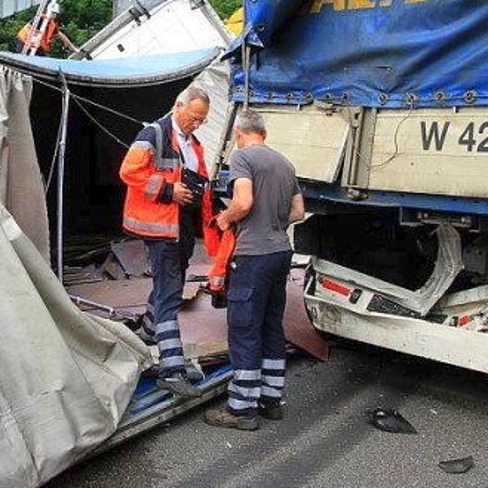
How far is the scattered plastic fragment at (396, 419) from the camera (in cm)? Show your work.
Endpoints: (369, 421), (413, 426)
Actual size ≈ 26.2 cm
Size in pixels = sqrt((413 - 369)^2 + (426 - 421)^2) = 44 px
Focal length ≈ 860 px
Distance from the camera = focal length * actual size / size in pixels = 860 * 26.2 / 44 = 512.1 cm
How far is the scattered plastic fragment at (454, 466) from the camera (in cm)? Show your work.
Endpoints: (439, 469), (474, 462)
Actual size ≈ 18.0 cm
Size in pixels = sqrt((474 - 439)^2 + (469 - 462)^2) = 36 px
Distance from the camera = focal length * actual size / size in pixels = 860 * 18.0 / 36 = 430.0 cm
